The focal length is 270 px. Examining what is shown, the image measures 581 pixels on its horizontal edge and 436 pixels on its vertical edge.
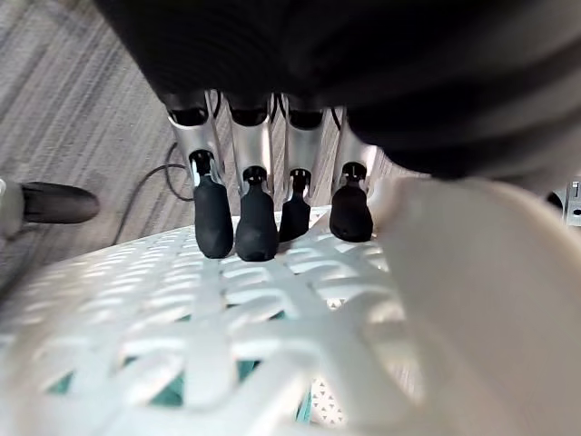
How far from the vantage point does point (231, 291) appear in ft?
0.38

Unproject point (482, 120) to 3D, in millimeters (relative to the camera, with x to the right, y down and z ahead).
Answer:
(41, -24, 61)

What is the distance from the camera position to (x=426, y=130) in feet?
0.22

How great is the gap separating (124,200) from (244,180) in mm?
558

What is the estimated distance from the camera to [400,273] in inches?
3.05

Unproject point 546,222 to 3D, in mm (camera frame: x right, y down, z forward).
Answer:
(65, -1, 71)

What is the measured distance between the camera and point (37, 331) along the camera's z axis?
139 millimetres

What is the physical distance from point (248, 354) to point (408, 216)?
0.06 meters

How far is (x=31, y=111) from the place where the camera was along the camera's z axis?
1.582 feet

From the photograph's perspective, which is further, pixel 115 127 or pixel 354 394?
pixel 115 127

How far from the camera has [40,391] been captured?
0.296 feet

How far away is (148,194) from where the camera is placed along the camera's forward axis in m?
0.60

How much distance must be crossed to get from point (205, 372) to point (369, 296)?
0.06 meters

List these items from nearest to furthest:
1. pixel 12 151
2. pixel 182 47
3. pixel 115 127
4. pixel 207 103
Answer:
pixel 182 47 → pixel 207 103 → pixel 12 151 → pixel 115 127

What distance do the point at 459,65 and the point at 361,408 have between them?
2.85 inches

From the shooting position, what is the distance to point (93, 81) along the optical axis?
0.54 meters

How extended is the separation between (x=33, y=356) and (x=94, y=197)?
517 mm

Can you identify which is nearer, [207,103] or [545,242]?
[545,242]

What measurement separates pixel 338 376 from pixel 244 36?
0.08 metres

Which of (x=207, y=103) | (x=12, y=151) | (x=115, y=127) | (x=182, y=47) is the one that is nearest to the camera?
(x=182, y=47)

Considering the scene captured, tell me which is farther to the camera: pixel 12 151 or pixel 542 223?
pixel 12 151

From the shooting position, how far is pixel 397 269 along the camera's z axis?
7.9 cm

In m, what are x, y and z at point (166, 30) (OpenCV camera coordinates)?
(-0.028, -0.042, 0.058)
